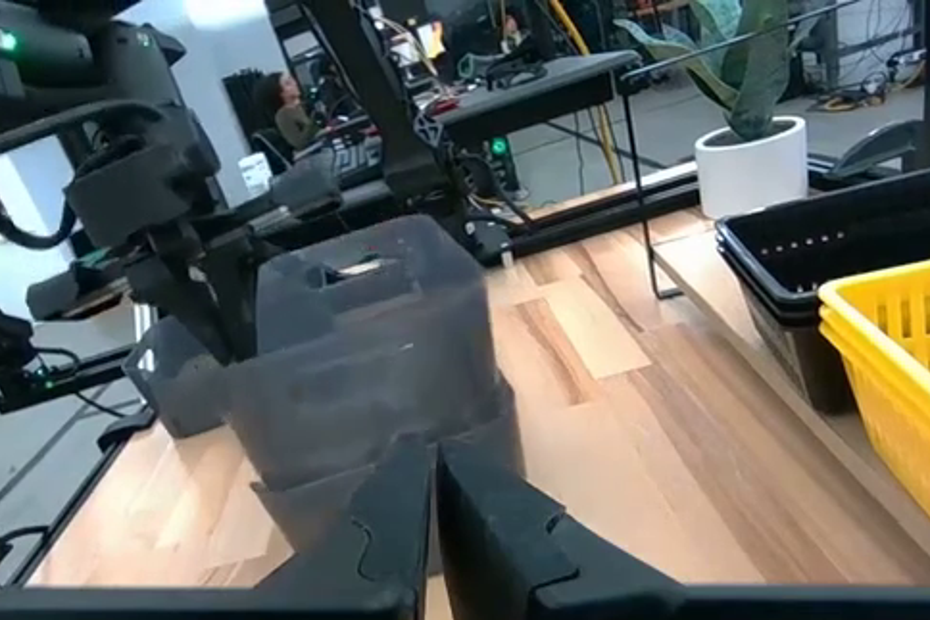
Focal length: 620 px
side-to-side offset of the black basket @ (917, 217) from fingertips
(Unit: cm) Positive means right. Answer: +26.1
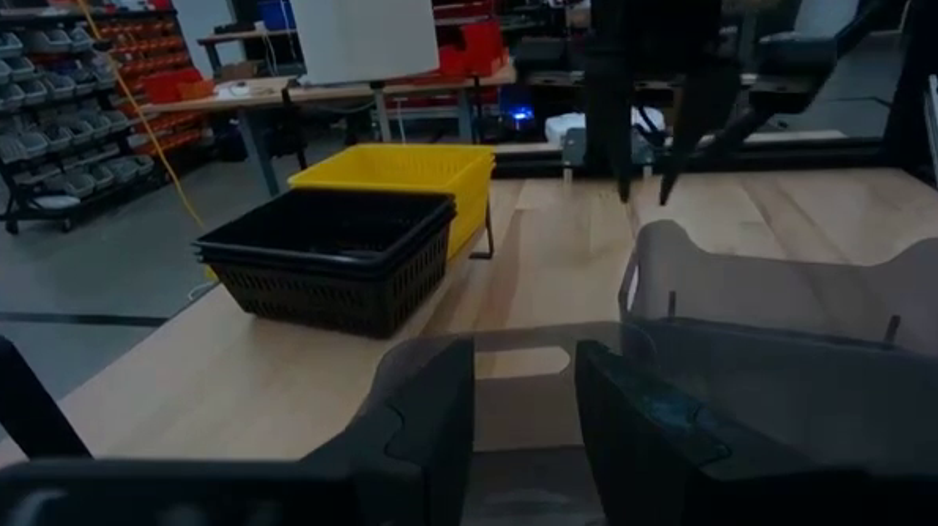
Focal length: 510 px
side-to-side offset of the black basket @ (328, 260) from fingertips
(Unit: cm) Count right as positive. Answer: -10.8
